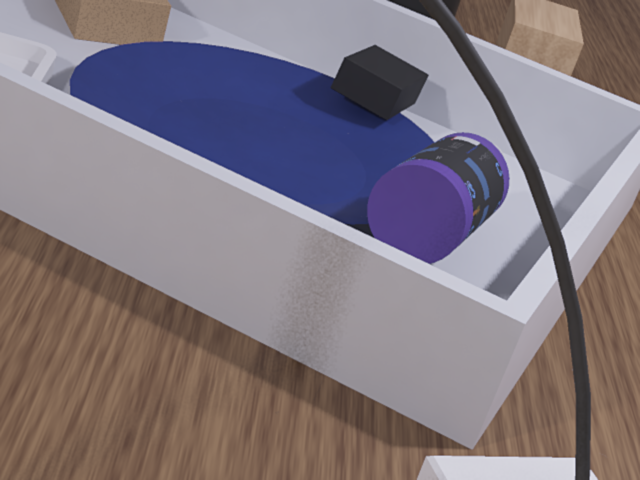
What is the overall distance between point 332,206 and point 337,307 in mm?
177

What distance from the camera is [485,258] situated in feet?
2.62

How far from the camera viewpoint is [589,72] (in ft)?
4.06

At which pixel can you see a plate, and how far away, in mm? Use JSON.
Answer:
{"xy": [253, 119], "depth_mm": 880}

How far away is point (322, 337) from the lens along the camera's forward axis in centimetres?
62.9

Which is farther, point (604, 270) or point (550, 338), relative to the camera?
point (604, 270)

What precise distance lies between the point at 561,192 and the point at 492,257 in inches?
6.08

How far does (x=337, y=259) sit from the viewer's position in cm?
61.1

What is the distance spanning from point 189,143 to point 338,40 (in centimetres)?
22.8

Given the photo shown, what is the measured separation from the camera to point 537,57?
3.247ft

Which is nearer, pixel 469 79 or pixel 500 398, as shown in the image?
pixel 500 398

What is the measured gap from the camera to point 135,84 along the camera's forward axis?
0.86 meters

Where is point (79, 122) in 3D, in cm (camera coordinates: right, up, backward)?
(-12.4, 6.1, -64.8)

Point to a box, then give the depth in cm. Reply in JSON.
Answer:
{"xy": [379, 81], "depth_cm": 88.8}

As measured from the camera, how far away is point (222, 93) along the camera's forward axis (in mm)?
901

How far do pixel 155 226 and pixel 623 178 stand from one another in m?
0.31

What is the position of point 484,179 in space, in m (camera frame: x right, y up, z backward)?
(0.094, 0.035, -0.720)

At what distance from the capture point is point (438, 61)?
3.177ft

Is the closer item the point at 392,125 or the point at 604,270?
the point at 604,270
